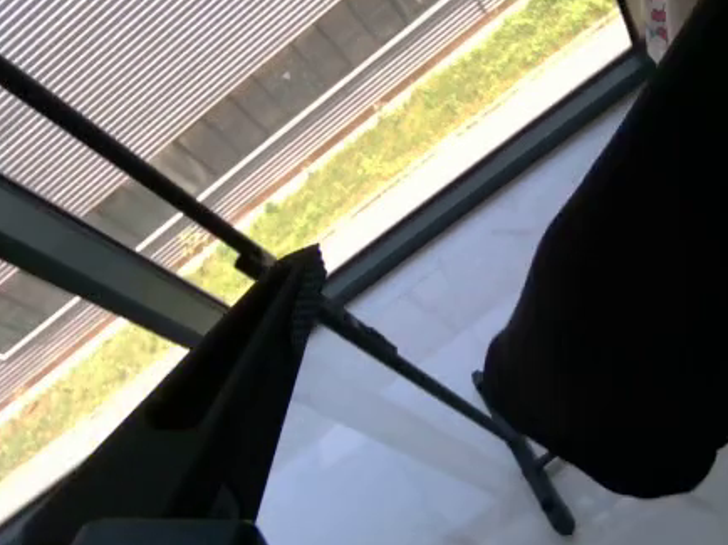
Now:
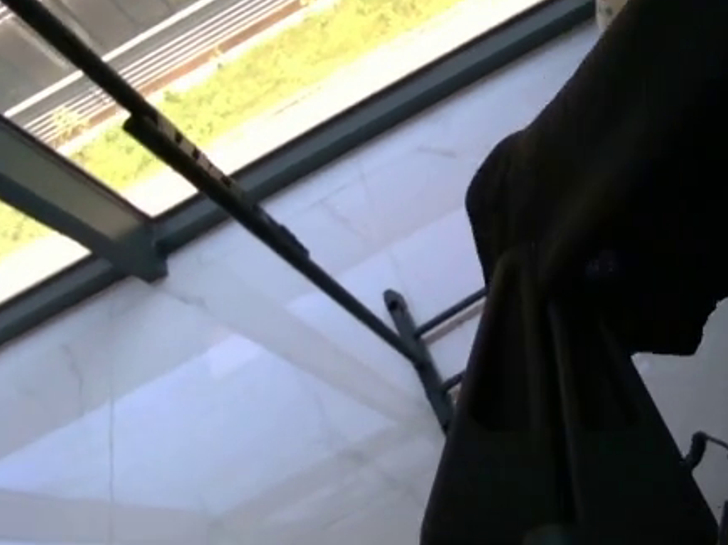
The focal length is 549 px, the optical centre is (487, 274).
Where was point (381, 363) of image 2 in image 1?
[476, 442]
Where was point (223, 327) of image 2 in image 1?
[329, 417]
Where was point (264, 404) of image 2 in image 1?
[370, 491]
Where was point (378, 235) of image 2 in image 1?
[462, 316]
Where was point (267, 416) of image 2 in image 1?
[374, 503]
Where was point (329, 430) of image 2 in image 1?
[432, 513]
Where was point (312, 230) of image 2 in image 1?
[398, 322]
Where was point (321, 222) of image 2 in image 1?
[406, 312]
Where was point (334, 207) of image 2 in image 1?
[419, 293]
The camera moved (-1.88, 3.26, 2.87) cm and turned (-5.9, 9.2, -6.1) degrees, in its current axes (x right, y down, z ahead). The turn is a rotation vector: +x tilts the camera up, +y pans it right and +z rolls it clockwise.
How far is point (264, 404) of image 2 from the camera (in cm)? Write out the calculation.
In image 1: (370, 491)
Lens distortion: small
Without the rotation = (370, 491) rotated by (5.9, -9.2, 6.1) degrees = (259, 419)
Disparity in y = 419 − 404 = 15 px
Pixels from centre = 419 − 274 = 145 px
Depth = (focal length × move down − pixels from centre × move ahead) / disparity = (549 × 3.26 − 145 × 2.87) / 15 = (1789.74 − 416.15) / 15 = 1373.59 / 15 = 91.6 cm
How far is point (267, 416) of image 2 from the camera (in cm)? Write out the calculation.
In image 1: (374, 503)
Lens distortion: small
Without the rotation = (374, 503) rotated by (5.9, -9.2, 6.1) degrees = (263, 431)
Disparity in y = 431 − 416 = 15 px
Pixels from centre = 431 − 274 = 157 px
Depth = (focal length × move down − pixels from centre × move ahead) / disparity = (549 × 3.26 − 157 × 2.87) / 15 = (1789.74 − 450.59) / 15 = 1339.15 / 15 = 89.3 cm
